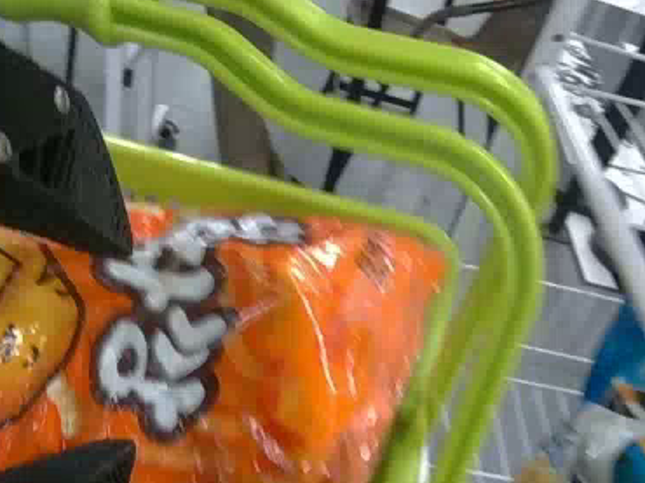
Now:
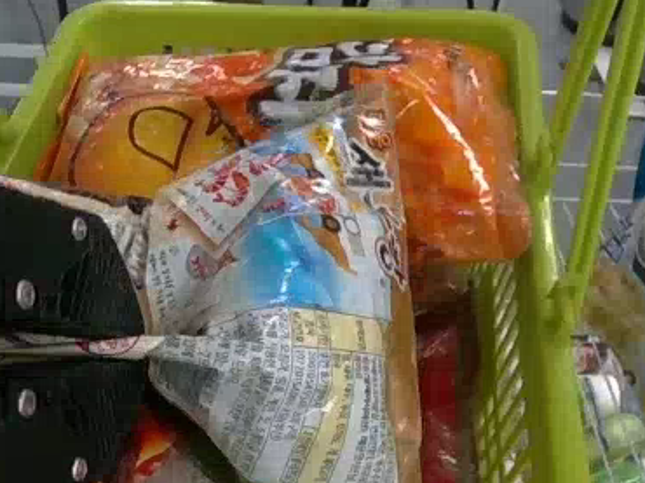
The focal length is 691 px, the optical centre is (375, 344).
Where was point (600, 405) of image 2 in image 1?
out of view
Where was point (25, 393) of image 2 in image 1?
on the gripper
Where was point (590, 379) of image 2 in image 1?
out of view
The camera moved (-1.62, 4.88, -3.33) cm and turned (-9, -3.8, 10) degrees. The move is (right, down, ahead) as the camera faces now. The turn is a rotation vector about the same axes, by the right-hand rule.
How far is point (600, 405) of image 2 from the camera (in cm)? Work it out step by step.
Match in image 1: out of view, so can't triangulate
Depth by eye ≈ 77.8 cm
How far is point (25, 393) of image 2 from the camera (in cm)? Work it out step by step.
Match in image 1: it moves with the camera, so can't triangulate
Depth by eye ≈ 13.4 cm
